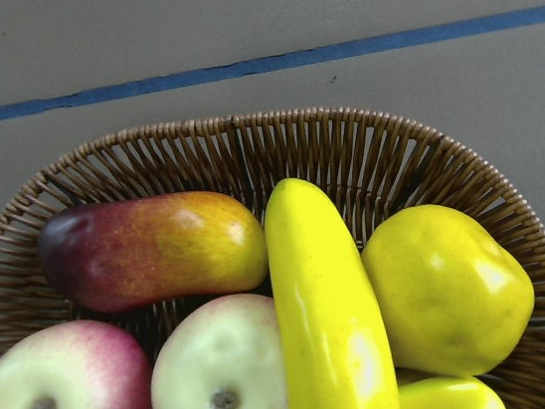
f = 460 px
Which way, left or right in the image, would the banana be shoved if the stubby yellow fruit @ (456,299) were pushed straight into it?
A) right
B) left
Answer: B) left
To crop the banana out of the photo while keeping the stubby yellow fruit @ (456,299), which edge should you trim from: top or bottom?
A) top
B) bottom
Answer: B) bottom
From the camera's view, does putting your hand on the left side of the stubby yellow fruit @ (456,299) and pushing move the stubby yellow fruit @ (456,299) toward the banana?
A) no
B) yes
Answer: A) no
Pulling a blind down over this picture from the top, which disappears first: the stubby yellow fruit @ (456,299) or the banana?
A) the banana
B) the stubby yellow fruit
Answer: B) the stubby yellow fruit
